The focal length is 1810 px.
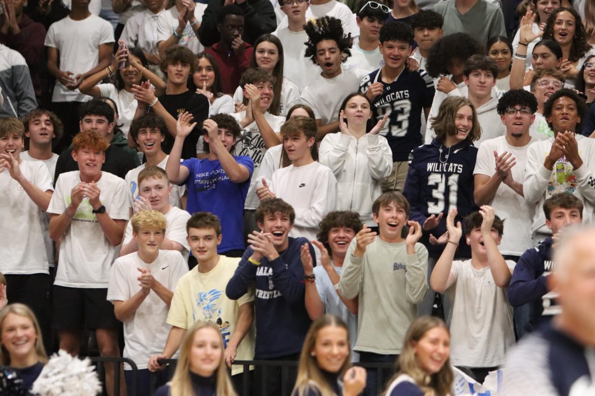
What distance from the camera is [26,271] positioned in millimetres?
15023

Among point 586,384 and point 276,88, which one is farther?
point 276,88

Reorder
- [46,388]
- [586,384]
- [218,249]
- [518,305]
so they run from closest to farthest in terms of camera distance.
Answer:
1. [586,384]
2. [46,388]
3. [518,305]
4. [218,249]

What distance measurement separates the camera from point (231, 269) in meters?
13.5

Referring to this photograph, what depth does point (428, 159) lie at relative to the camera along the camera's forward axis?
1470 cm

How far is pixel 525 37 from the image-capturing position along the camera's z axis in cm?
1759

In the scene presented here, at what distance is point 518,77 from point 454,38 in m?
0.71

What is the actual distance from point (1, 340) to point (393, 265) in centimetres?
298

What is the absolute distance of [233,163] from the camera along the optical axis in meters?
15.0

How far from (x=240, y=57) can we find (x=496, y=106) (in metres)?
4.33

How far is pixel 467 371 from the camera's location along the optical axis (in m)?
12.4

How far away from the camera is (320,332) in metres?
10.9

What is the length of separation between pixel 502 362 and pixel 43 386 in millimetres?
3594

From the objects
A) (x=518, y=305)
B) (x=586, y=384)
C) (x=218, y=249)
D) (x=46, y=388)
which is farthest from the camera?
(x=218, y=249)

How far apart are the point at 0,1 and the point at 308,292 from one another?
32.1 ft

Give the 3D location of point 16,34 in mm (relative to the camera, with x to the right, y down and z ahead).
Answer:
(-3240, -1885, 20891)

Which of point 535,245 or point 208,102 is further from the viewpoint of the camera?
point 208,102

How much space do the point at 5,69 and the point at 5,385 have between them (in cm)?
948

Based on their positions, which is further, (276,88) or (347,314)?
(276,88)

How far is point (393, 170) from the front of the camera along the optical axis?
16.3 metres

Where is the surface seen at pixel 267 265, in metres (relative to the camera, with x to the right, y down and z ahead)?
(-0.22, 0.48, 12.91)

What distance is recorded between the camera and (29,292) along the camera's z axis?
15.0 m

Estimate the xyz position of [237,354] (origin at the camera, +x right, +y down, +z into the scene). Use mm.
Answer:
(-441, 1145, 13258)
